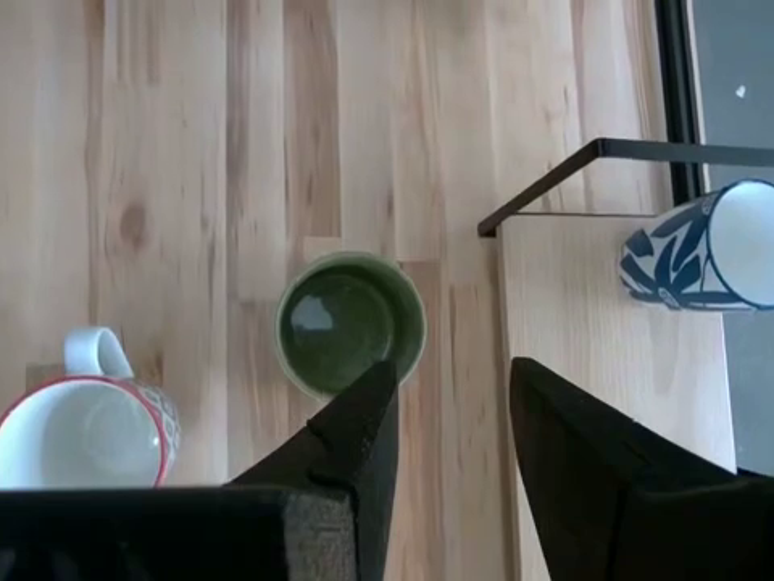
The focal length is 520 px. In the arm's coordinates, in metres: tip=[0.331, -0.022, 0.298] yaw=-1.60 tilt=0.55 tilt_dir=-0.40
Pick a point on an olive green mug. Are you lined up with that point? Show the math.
Olive green mug: pixel (352, 312)
Where the gripper would land: (335, 372)
Offset right in the image ≈ 0.012 m
Offset up in the image ≈ 0.046 m
Image right, in the arm's axes = (cos(yaw), sin(yaw)) = (cos(-1.60), sin(-1.60)) = (-0.029, -1.000)
Image up, in the arm's axes = (-sin(yaw), cos(yaw)) = (1.000, -0.029)
Move = offset right × image right + offset up × image up = 0.012 × (-0.029, -1.000) + 0.046 × (1.000, -0.029) = (0.046, -0.013) m
New position = tip + move = (0.331, -0.022) + (0.046, -0.013) = (0.377, -0.035) m
Length of the move = √(0.046² + (-0.013)²) = 0.048 m
Lined up (within 0.02 m)? 0.048 ≥ 0.02, so no
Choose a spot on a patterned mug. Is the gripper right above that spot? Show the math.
Patterned mug: pixel (719, 257)
Where the gripper would land: (335, 372)
Offset right in the image ≈ 0.219 m
Offset up in the image ≈ 0.071 m
Image right, in the arm's axes = (cos(yaw), sin(yaw)) = (cos(-1.60), sin(-1.60)) = (-0.029, -1.000)
Image up, in the arm's axes = (-sin(yaw), cos(yaw)) = (1.000, -0.029)
Move = offset right × image right + offset up × image up = 0.219 × (-0.029, -1.000) + 0.071 × (1.000, -0.029) = (0.065, -0.221) m
New position = tip + move = (0.331, -0.022) + (0.065, -0.221) = (0.396, -0.243) m
Length of the move = √(0.065² + (-0.221)²) = 0.230 m
Lined up (within 0.02 m)? 0.230 ≥ 0.02, so no
